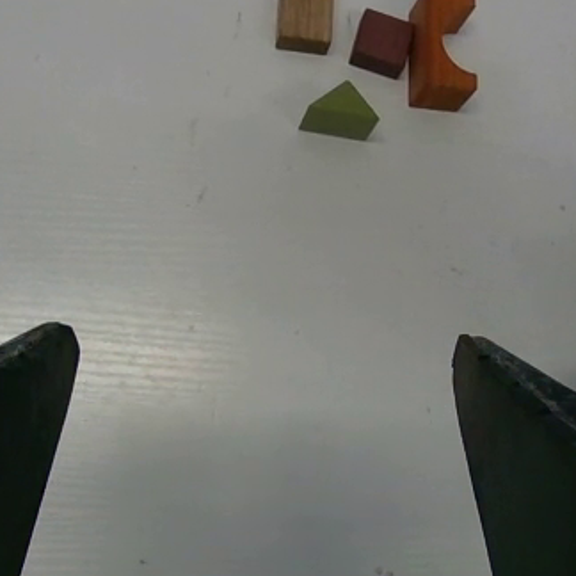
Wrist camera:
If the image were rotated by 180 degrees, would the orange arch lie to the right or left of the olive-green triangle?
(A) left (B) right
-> A
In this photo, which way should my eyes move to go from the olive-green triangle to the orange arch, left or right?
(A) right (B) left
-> A
